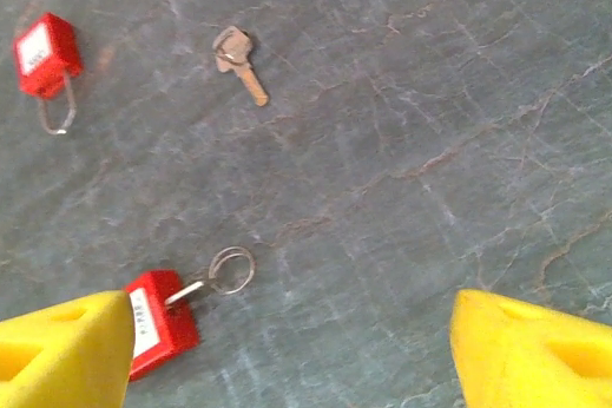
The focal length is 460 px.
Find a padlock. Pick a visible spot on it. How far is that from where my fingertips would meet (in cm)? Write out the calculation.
Where the fingertips would meet: pixel (293, 313), depth ≈ 9.3 cm
Padlock: pixel (46, 54), depth ≈ 30.1 cm
Ahead = object depth − fingertip depth = 30.1 − 9.3 = 20.8 cm
Right of the fingertips ≈ -16.1 cm
Down from the fingertips ≈ -9.1 cm
Straight-line distance = √(ahead² + right² + down²) = √(20.8² + (-16.1)² + (-9.1)²) = 27.8 cm
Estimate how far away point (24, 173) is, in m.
0.313
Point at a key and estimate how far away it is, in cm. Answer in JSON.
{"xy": [232, 44], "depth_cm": 25.2}
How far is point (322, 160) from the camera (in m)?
0.215
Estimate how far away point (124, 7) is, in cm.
30.9
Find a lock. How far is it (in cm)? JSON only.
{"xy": [166, 333], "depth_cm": 20.6}
